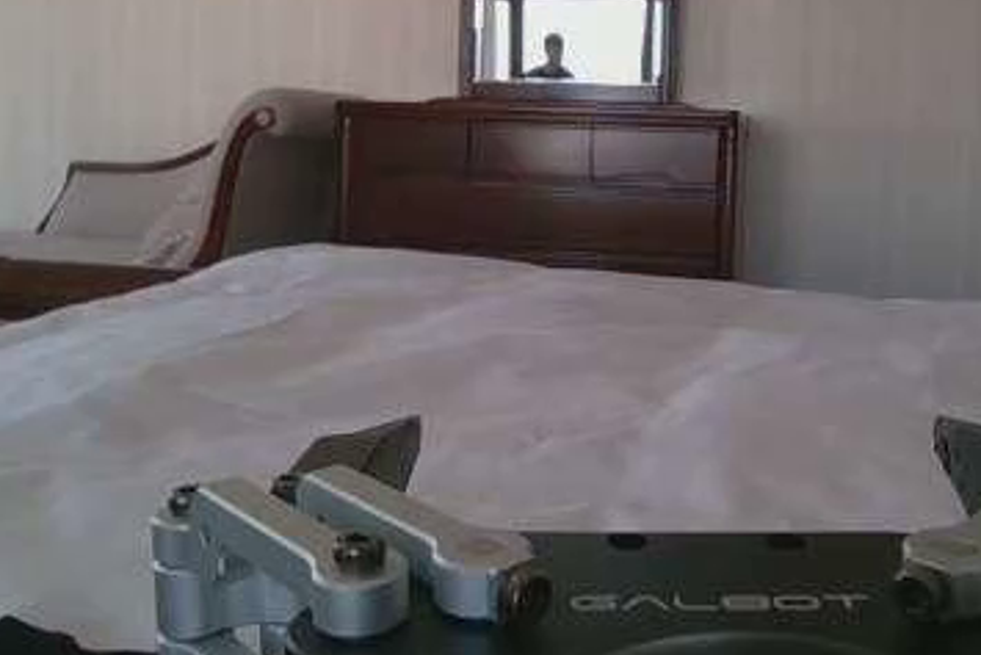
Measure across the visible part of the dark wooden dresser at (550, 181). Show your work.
True size ≈ 112.1 cm
Endpoints: (345, 167), (736, 195)
Size in pixels = √((736 - 345)² + (195 - 167)²) = 392 px
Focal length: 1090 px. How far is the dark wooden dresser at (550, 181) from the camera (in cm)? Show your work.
Depth = focal length · true size / size in pixels = 1090 · 112.1 / 392 = 311.7 cm
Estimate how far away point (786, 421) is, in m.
0.69
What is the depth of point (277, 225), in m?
3.14
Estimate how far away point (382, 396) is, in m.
0.76
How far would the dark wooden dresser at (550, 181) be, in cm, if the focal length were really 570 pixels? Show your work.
Depth = focal length · true size / size in pixels = 570 · 112.1 / 392 = 163.0 cm
